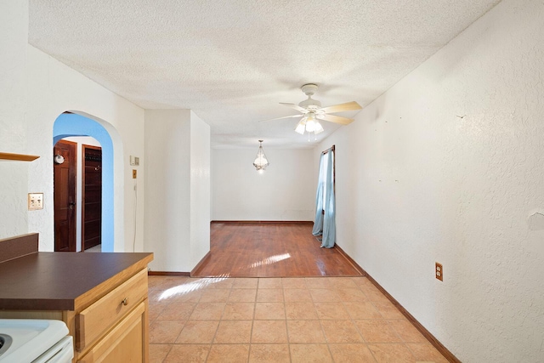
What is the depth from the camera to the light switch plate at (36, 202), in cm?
174.0
